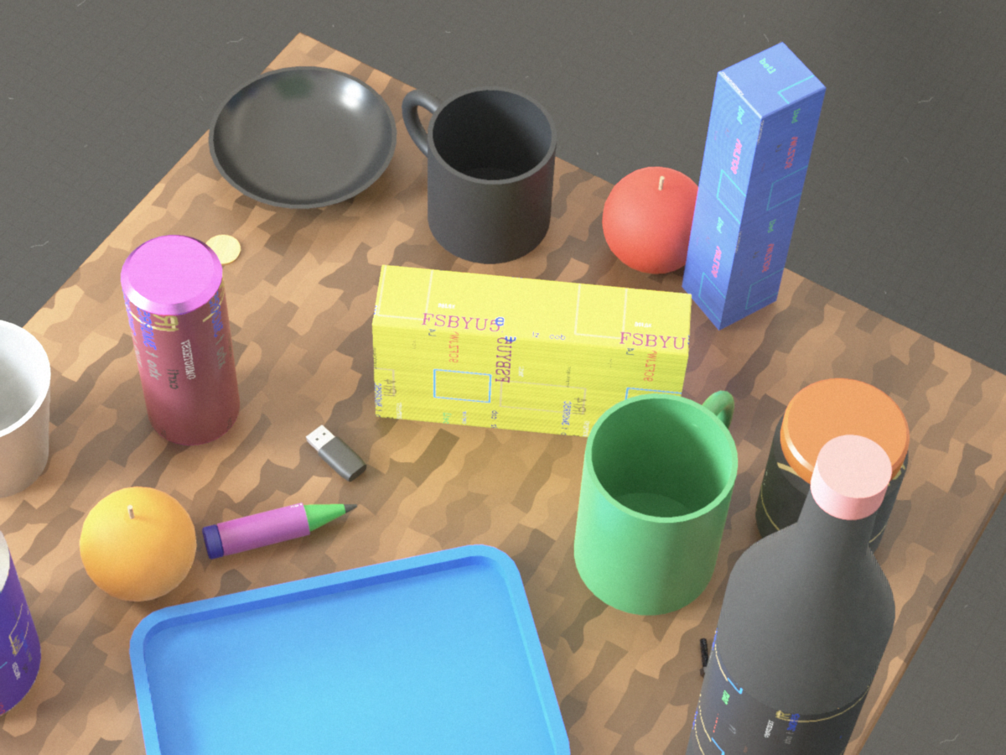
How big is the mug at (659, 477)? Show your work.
Actual size ≈ 12.4 cm
Edges: (643, 614), (669, 394)
Size in the image = √((669 - 643)² + (614 - 394)²) = 222 px
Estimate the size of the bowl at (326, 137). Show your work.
Actual size ≈ 11.6 cm
Edges: (209, 137), (396, 137)
Size in the image = 396 - 209 = 187 px
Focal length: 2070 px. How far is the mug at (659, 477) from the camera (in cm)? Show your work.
Distance = focal length · actual size / size in the image = 2070 · 12.4 / 222 = 115.6 cm
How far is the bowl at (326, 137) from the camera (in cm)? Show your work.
Distance = focal length · actual size / size in the image = 2070 · 11.6 / 187 = 128.4 cm
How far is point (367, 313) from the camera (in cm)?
124.3
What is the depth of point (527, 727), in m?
1.090
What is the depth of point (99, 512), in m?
1.100
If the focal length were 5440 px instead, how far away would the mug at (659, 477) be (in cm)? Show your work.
Distance = focal length · actual size / size in the image = 5440 · 12.4 / 222 = 303.9 cm
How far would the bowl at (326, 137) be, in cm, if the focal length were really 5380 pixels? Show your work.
Distance = focal length · actual size / size in the image = 5380 · 11.6 / 187 = 333.7 cm
